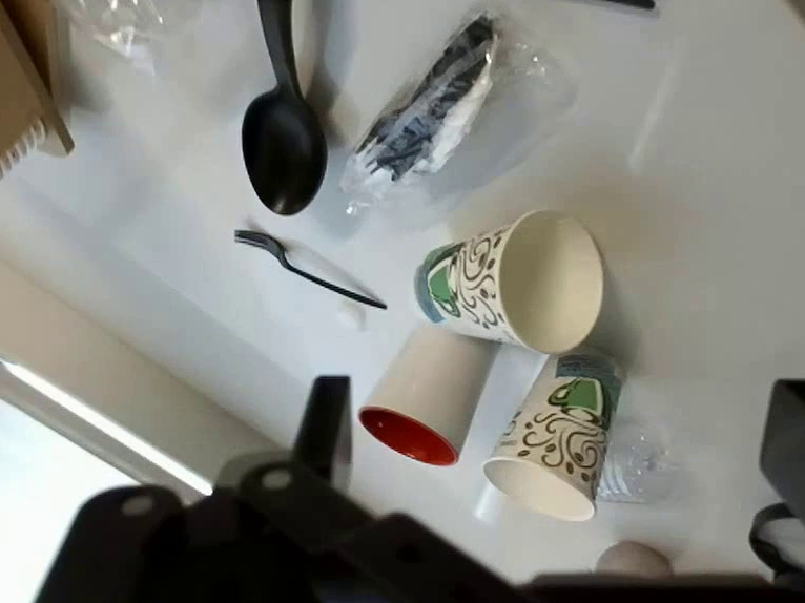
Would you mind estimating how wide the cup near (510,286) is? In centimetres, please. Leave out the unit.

7.7

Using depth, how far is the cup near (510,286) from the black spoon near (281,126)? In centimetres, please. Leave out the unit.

18.2

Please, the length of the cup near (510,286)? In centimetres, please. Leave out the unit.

11.7

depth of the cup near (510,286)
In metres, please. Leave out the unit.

0.458

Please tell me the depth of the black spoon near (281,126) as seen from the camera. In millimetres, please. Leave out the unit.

499

